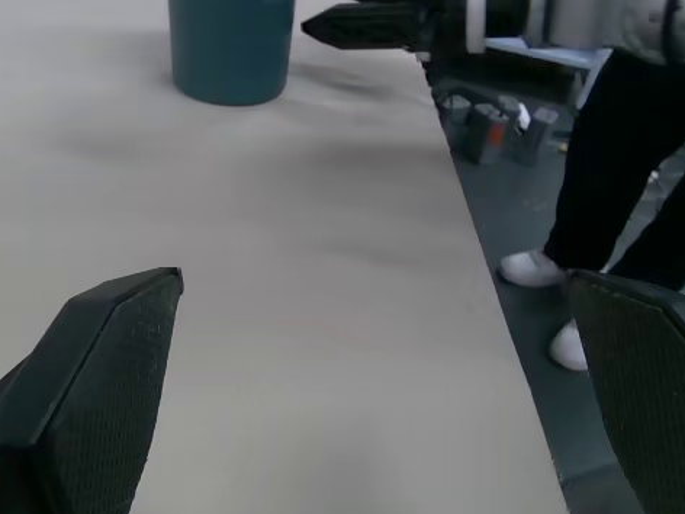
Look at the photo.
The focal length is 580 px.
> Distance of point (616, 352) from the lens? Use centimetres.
8.5 cm.
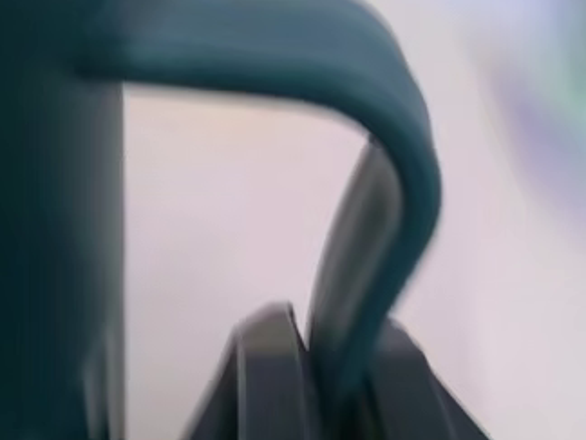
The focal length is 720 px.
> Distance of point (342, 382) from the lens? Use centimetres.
7.0 cm.
